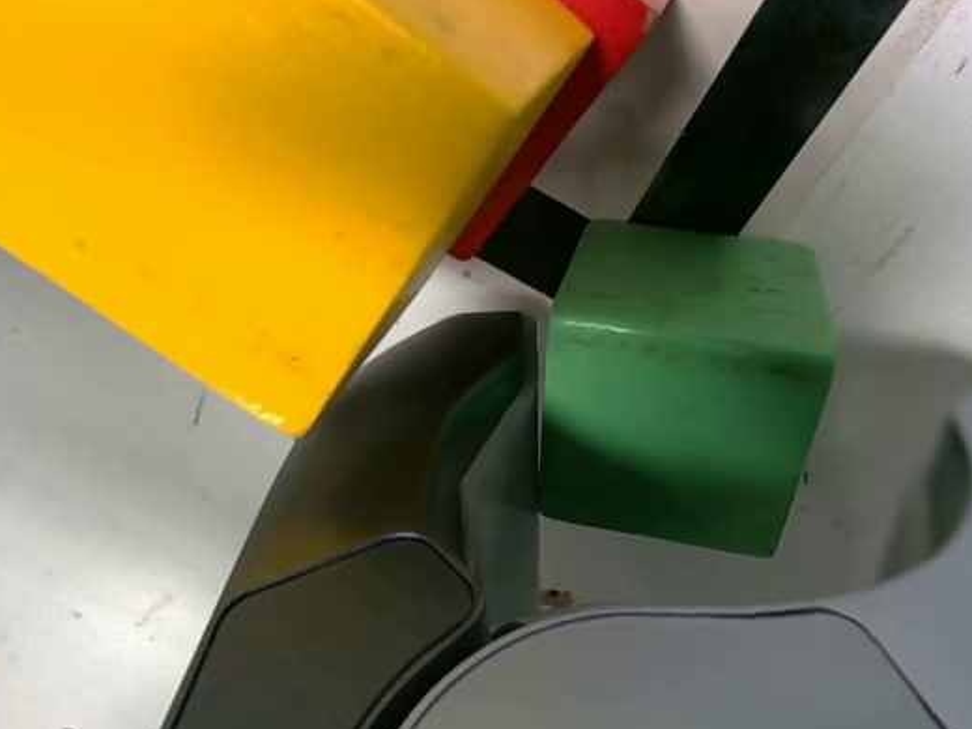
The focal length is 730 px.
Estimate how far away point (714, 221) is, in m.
0.129
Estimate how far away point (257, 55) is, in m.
0.052
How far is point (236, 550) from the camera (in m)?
0.216
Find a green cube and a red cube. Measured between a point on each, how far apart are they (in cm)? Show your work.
Green cube: pixel (685, 393), depth ≈ 9.7 cm
Red cube: pixel (600, 19), depth ≈ 7.9 cm
Difference across the image ≈ 4.2 cm
Depth difference = 9.7 − 7.9 = 1.8 cm
Straight-line distance = √(difference across the image² + depth difference²) = √(4.2² + 1.8²) = 4.6 cm
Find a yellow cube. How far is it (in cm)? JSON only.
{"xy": [238, 150], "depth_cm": 5.6}
